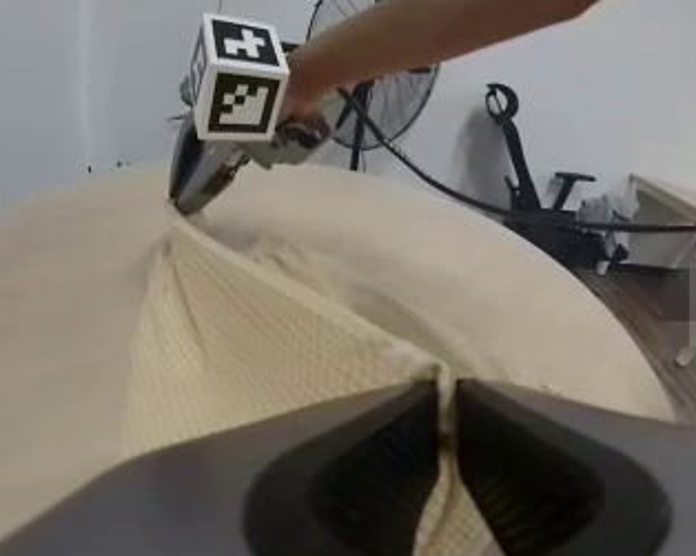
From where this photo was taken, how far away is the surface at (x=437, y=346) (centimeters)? I'd estimate 30.9 cm.
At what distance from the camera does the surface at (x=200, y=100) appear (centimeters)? Looks like 23.6 cm.
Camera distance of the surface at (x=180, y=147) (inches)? Close to 13.2 in.
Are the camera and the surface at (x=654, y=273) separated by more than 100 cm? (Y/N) Y
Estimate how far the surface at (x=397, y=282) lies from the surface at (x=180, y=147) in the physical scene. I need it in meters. They're about 0.288 m apart.
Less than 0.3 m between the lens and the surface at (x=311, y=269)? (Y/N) N
